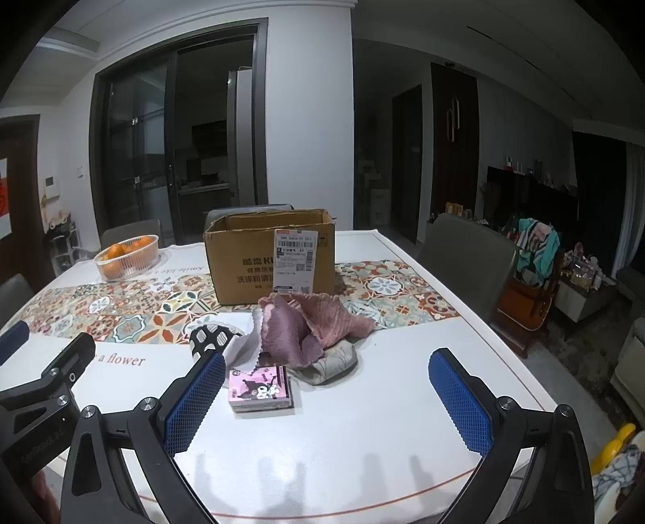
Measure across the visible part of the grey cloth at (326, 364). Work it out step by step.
True size ≈ 8.2 cm
Opposite edges: (299, 379), (355, 349)
Size in the image = sqrt((355 - 299)^2 + (379 - 349)^2) = 64 px
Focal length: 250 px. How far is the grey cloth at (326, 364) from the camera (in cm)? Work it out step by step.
Distance = focal length * true size / size in the image = 250 * 8.2 / 64 = 32.0 cm
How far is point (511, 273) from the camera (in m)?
0.404
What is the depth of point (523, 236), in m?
1.036
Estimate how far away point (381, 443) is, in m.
0.217
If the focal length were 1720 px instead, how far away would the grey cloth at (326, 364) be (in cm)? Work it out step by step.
Distance = focal length * true size / size in the image = 1720 * 8.2 / 64 = 220.4 cm
